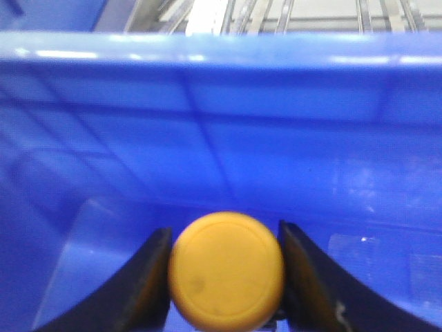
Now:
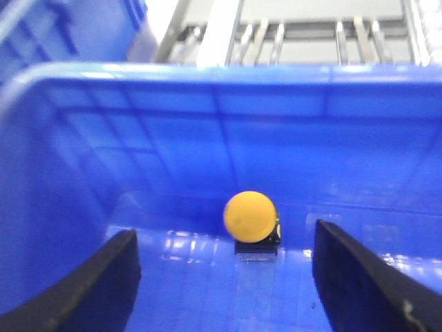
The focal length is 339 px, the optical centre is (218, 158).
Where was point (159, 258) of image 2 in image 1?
hidden
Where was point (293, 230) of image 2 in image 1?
hidden
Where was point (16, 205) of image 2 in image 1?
out of view
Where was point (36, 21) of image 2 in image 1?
out of view
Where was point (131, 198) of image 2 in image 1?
[97, 205]
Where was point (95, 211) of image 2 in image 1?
[44, 228]
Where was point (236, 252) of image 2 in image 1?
hidden
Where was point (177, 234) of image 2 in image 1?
hidden
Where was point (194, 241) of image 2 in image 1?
hidden
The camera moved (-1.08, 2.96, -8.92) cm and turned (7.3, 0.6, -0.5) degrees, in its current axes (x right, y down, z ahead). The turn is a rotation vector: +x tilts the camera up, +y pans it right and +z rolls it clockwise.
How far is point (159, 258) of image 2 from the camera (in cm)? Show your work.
In image 1: hidden, so can't triangulate
Depth by eye ≈ 32.2 cm
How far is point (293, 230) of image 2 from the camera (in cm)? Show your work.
In image 1: hidden, so can't triangulate
Depth by eye ≈ 31.4 cm
